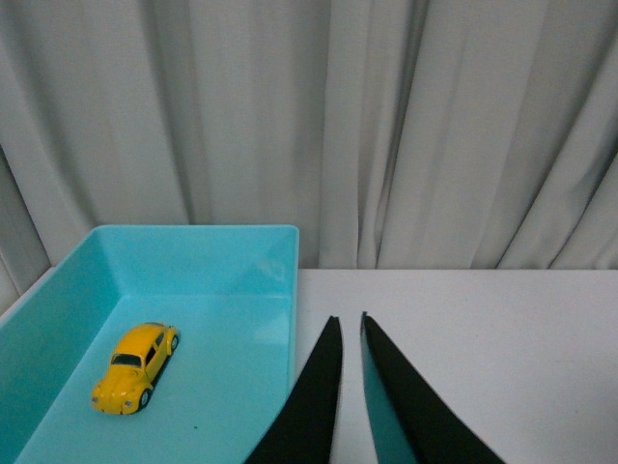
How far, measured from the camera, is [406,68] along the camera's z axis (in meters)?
0.421

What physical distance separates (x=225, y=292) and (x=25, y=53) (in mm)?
340

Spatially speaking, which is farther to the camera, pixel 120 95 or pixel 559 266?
pixel 559 266

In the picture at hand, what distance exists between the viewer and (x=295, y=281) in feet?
1.235

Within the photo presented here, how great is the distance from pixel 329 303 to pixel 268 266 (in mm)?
93

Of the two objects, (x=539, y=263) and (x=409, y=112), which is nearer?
(x=409, y=112)

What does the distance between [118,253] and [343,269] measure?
298 millimetres

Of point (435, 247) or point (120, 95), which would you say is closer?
point (120, 95)

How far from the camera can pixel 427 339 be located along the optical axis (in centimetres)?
45.2

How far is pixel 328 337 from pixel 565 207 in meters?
0.550

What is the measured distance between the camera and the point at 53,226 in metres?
0.515

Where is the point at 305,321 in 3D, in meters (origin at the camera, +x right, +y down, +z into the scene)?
(-0.004, 0.101, 0.468)

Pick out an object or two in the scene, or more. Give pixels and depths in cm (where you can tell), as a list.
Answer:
- turquoise bin (242, 251)
- yellow beetle toy (136, 365): 36.4 cm

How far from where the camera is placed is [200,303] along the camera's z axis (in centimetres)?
49.0

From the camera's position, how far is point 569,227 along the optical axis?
1.762 feet

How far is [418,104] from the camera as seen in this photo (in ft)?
1.373

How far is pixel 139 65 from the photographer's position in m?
0.401

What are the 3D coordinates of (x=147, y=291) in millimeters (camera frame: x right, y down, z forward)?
(-210, 70, 500)
